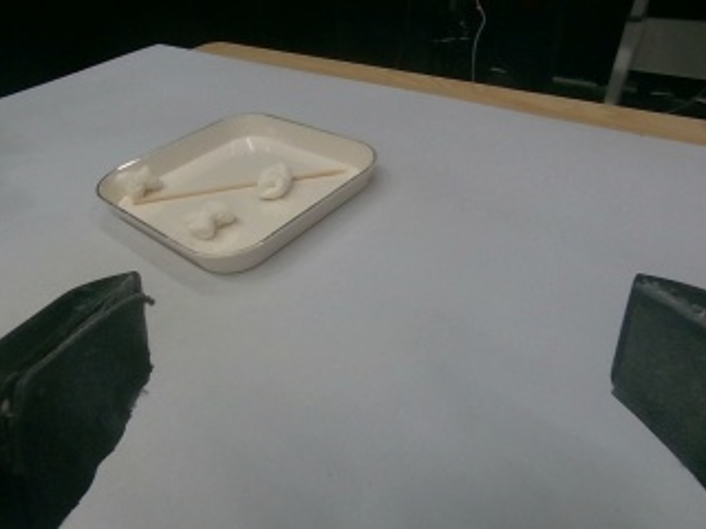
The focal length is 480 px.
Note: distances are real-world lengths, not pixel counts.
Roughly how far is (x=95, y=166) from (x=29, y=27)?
2.464 ft

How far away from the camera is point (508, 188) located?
1.044 ft

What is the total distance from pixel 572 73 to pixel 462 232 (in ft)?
5.277

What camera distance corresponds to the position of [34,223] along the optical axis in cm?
31.5

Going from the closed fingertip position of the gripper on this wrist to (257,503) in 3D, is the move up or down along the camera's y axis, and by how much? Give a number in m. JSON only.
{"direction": "down", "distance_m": 0.077}

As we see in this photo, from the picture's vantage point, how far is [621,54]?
1.466 meters

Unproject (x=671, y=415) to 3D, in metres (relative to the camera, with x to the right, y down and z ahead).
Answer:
(0.051, 0.024, 0.078)

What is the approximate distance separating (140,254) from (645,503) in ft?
0.886

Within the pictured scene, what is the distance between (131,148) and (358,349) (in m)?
0.291

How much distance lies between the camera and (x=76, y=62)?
970 millimetres

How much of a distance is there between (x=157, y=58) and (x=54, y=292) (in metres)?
0.434

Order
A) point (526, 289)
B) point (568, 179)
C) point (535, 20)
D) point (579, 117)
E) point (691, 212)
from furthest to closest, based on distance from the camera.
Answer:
point (535, 20)
point (579, 117)
point (568, 179)
point (691, 212)
point (526, 289)

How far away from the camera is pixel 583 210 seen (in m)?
0.295

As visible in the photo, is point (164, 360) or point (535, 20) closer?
point (164, 360)

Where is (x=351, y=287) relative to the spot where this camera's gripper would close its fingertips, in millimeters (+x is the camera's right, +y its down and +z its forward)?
(-4, 4, 140)

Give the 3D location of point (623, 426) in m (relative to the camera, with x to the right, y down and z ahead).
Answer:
(0.103, 0.062, 0.187)

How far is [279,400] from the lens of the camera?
0.202 m

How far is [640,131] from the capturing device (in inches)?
15.23

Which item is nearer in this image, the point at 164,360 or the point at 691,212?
the point at 164,360

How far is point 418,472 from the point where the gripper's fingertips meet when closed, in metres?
0.095

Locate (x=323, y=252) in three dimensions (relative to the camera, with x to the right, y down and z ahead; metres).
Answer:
(-0.018, -0.007, 0.277)

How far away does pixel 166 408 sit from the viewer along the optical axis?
20.0cm

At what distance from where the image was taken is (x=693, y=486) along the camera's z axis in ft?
0.556

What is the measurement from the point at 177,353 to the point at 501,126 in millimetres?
301

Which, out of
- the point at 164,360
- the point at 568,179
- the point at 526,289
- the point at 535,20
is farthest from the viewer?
the point at 535,20

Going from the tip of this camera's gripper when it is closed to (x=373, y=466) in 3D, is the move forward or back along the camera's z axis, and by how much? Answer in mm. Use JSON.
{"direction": "forward", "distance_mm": 66}

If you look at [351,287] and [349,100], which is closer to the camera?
[351,287]
